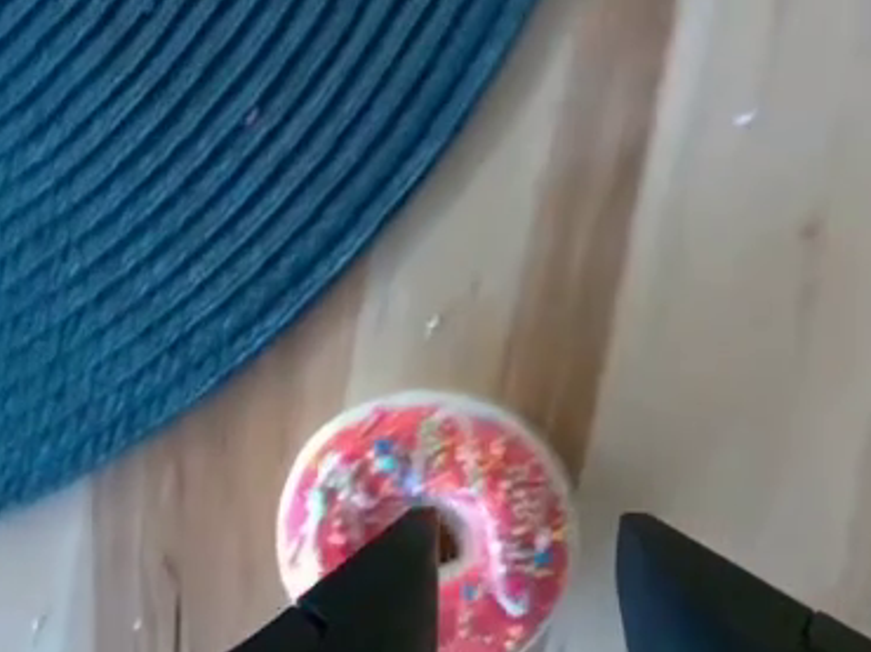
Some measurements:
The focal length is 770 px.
Q: Lateral shift needed to align the end effector with the pink sprinkled mini donut near (512, 519)?
A: Left by 0.004 metres
Q: So how far away from us is the pink sprinkled mini donut near (512, 519) in this picture?
1. 0.120 metres
2. 0.065 metres
A: 1
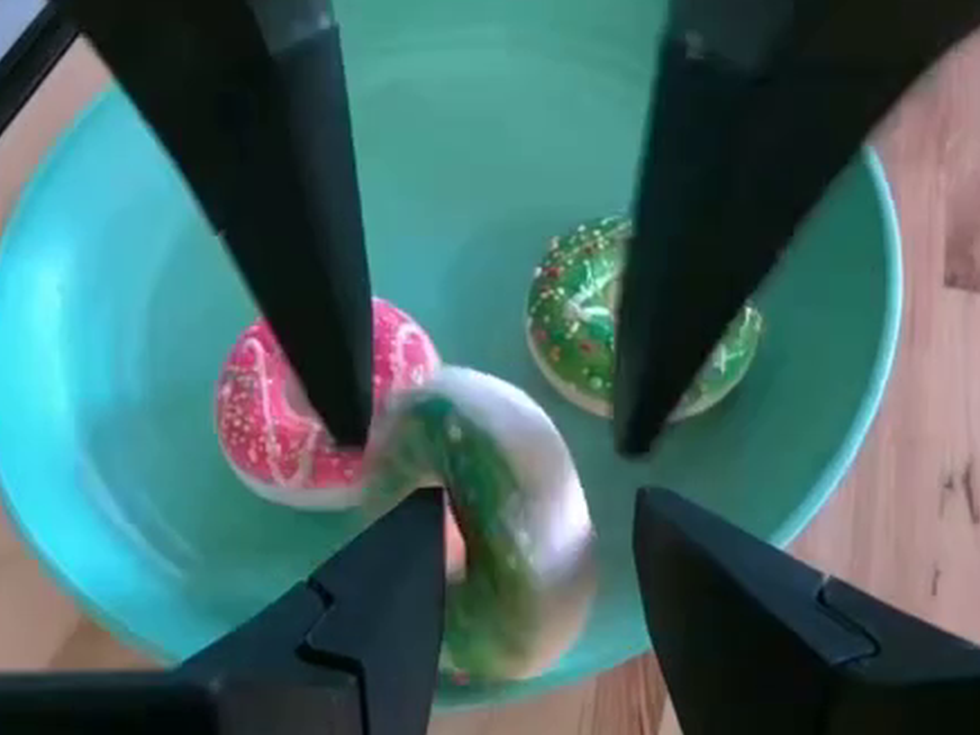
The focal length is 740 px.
Q: Lateral shift needed to align the end effector with the white-green donut near (482, 520)?
A: Left by 0.010 metres
Q: So how far away from us is the green donut near (585, 306) in this picture?
1. 0.070 metres
2. 0.318 metres
3. 0.149 metres
A: 3
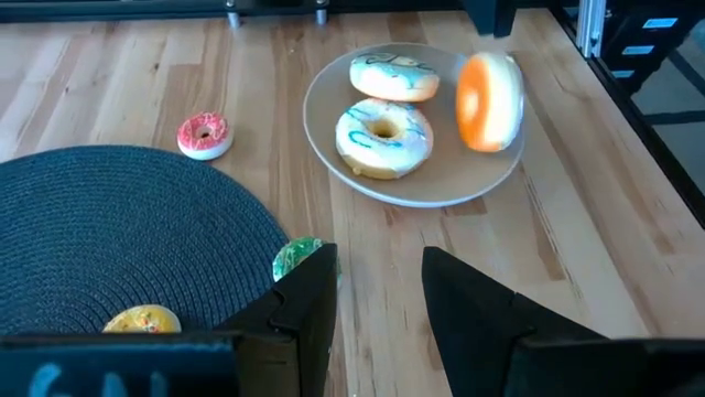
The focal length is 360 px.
Q: Lateral shift needed to align the end effector with the beige plate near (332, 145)?
1. right by 0.031 metres
2. left by 0.031 metres
A: 2
Q: So how far away from us is the orange donut in this picture?
1. 0.287 metres
2. 0.426 metres
A: 1
